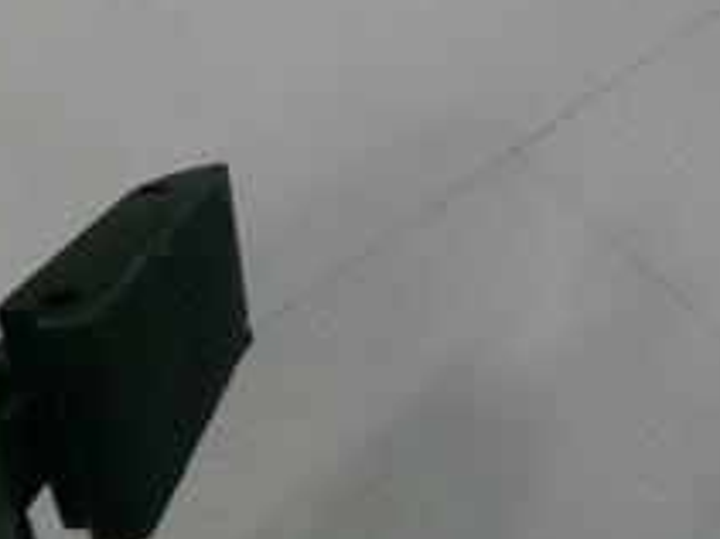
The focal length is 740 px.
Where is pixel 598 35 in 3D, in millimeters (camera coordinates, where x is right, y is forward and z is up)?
(61, 183, 60)

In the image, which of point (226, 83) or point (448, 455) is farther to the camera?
point (226, 83)

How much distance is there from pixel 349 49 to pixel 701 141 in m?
0.091

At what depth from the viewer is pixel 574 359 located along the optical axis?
142 millimetres

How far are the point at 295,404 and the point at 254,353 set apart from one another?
1.5 cm

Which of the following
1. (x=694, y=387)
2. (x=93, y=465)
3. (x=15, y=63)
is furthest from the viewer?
(x=15, y=63)

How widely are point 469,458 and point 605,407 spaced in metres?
0.028

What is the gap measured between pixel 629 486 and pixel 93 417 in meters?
0.093

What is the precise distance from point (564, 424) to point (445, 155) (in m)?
0.069

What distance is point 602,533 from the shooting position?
125mm

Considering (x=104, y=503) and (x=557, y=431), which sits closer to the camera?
(x=104, y=503)

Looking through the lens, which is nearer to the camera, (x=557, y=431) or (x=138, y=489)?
(x=138, y=489)

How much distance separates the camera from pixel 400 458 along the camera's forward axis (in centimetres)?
13.8

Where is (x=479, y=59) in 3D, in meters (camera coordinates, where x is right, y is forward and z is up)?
(0.030, 0.186, 0.053)

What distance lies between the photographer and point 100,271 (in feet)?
0.269

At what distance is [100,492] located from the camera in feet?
0.266

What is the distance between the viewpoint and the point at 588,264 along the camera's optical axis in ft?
0.498

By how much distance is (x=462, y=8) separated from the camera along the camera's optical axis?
0.196 m

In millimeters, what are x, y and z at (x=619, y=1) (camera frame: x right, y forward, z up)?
(68, 189, 71)

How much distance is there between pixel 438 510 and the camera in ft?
0.433

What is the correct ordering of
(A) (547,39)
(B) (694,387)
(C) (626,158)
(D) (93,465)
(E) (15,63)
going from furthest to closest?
(E) (15,63)
(A) (547,39)
(C) (626,158)
(B) (694,387)
(D) (93,465)

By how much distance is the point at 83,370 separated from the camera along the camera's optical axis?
0.250ft

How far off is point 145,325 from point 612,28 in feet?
0.491
